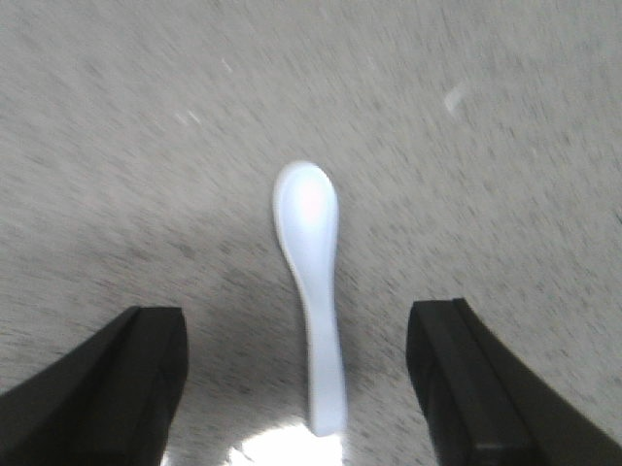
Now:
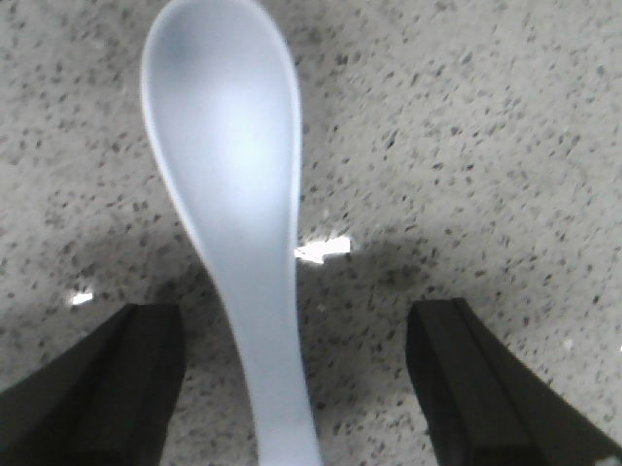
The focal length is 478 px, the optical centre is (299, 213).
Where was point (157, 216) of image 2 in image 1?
[265, 258]
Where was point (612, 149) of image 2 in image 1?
[477, 249]
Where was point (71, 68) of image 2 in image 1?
[235, 195]
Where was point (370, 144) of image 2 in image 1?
[362, 237]
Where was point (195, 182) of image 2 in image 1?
[286, 241]
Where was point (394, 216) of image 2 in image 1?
[373, 270]
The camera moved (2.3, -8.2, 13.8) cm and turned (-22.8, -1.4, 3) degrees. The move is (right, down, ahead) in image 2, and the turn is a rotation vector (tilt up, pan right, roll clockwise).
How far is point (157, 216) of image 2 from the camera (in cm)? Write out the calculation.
Match in image 1: (265, 258)
Lens distortion: small
Without the rotation = (265, 258) rotated by (22.8, 1.4, -3) degrees = (273, 65)
Shift in y = 65 − 216 = -151 px
Pixels from centre = 65 − 213 = -148 px
Depth = (focal length × move down − pixels from centre × move ahead) ÷ shift = (478 × (-8.2) − (-148) × 13.8) ÷ (-151) = (-3919.6 − (-2042.4)) ÷ (-151) = -1877.2 ÷ (-151) = 12.4 cm
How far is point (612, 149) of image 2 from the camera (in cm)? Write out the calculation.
Match in image 1: (477, 249)
Lens distortion: small
Without the rotation = (477, 249) rotated by (22.8, 1.4, -3) degrees = (497, 42)
Shift in x = 497 − 612 = -115 px
Pixels from centre = 497 − 299 = 198 px
Depth = (focal length × move right − pixels from centre × move ahead) ÷ shift = (478 × 2.3 − 198 × 13.8) ÷ (-115) = (1099.4 − 2732.4) ÷ (-115) = -1633 ÷ (-115) = 14.2 cm
